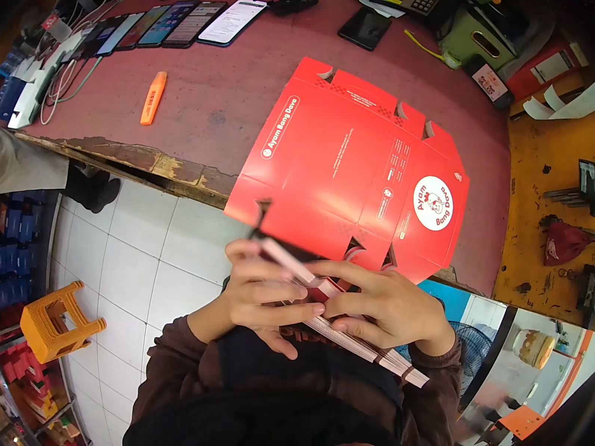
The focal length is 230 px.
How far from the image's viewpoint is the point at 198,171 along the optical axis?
11.83 inches

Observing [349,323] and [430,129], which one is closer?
[349,323]

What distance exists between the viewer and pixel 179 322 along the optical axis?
11.11 inches

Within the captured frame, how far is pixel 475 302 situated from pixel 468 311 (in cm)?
9.4

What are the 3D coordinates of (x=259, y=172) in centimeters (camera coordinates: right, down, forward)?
(-4.9, -6.5, 28.7)

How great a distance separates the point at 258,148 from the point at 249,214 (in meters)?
0.088

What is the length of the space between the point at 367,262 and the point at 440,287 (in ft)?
3.411

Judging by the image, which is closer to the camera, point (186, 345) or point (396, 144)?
point (186, 345)

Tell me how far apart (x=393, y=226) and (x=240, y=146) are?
244 mm

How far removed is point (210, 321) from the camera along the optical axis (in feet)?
0.911

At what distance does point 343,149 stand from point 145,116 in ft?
1.041

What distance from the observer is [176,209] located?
104.0cm

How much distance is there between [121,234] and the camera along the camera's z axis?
0.993 metres

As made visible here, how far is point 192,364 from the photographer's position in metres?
0.227

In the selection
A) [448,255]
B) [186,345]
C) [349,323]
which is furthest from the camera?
[448,255]

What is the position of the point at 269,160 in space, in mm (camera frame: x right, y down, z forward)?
(-36, -82, 289)

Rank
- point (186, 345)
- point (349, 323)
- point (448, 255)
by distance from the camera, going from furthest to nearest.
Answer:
point (448, 255) → point (186, 345) → point (349, 323)

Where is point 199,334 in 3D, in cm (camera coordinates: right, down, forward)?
(-13.3, 15.2, 26.6)

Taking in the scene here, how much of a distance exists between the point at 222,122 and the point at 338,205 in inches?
8.23

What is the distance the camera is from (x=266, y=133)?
0.949ft

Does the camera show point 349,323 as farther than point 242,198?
No

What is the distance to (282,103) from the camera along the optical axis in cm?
29.4

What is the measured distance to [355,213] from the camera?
297 mm
